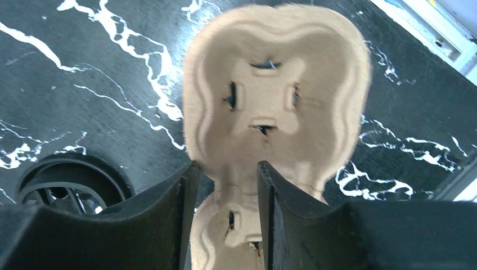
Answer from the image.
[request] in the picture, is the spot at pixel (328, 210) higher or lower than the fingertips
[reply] In the picture, the spot at pixel (328, 210) appears lower than the fingertips.
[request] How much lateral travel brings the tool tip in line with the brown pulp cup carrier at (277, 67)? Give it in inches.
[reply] I'd say 1.4 in to the right.
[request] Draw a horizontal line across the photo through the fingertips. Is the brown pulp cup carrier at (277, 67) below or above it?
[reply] In the photo, the brown pulp cup carrier at (277, 67) is above the fingertips.
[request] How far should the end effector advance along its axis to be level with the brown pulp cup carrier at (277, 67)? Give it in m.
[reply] That'd be 0.065 m.
